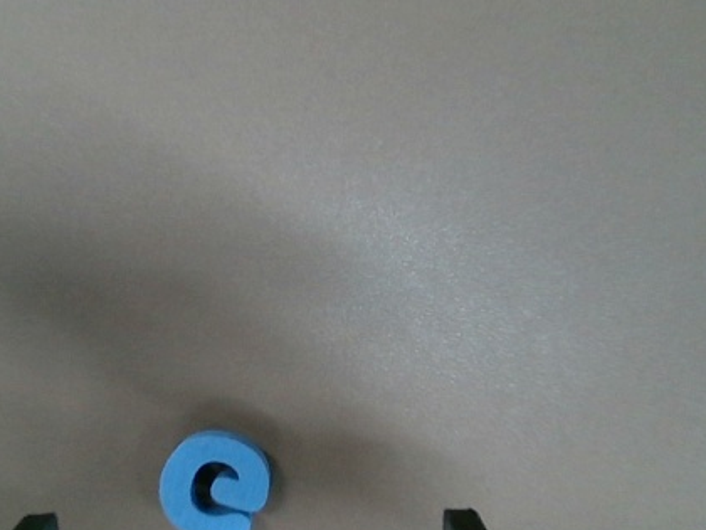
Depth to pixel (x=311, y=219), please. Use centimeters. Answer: The camera sees pixel (x=311, y=219) at a depth of 19.5 cm.
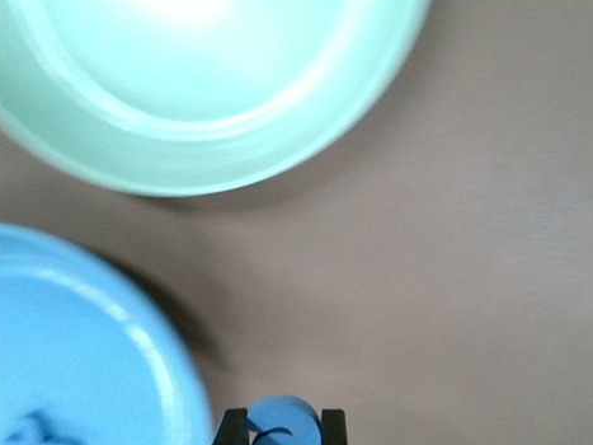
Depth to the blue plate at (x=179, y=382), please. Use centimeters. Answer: The camera sees the blue plate at (x=179, y=382) at a depth of 24.5 cm.
